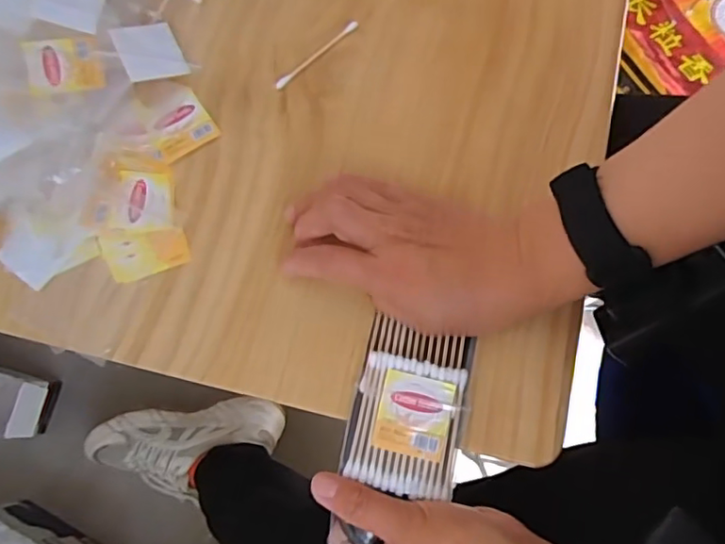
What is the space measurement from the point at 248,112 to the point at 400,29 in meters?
0.120

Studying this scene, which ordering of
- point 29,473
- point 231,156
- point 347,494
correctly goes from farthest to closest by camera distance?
point 29,473
point 231,156
point 347,494

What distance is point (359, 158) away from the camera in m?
0.362

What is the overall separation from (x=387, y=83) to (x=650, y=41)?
0.813 metres

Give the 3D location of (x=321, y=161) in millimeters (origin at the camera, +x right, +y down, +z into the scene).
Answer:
(-25, -69, 362)

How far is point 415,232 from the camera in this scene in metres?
0.317

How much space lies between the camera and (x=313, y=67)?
15.31 inches

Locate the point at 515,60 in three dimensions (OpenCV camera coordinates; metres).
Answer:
(0.106, -0.147, 0.401)

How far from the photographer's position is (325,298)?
13.46 inches

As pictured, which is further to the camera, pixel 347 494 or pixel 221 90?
pixel 221 90

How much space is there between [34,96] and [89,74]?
0.119 ft

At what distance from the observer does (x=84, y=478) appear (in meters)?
0.853

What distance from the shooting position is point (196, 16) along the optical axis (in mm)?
401

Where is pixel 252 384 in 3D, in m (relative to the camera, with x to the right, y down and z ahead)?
(-0.063, 0.064, 0.331)

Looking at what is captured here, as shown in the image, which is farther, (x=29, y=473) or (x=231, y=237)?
(x=29, y=473)

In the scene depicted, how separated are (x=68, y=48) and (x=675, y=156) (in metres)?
0.364

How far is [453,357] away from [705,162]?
15.9cm

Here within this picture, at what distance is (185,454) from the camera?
73.3 centimetres

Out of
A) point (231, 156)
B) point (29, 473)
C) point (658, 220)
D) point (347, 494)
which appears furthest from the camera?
point (29, 473)

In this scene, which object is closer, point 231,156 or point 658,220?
point 658,220

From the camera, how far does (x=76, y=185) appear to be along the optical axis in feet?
1.173

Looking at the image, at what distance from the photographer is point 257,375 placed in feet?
1.083

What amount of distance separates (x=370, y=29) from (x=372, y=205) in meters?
0.148
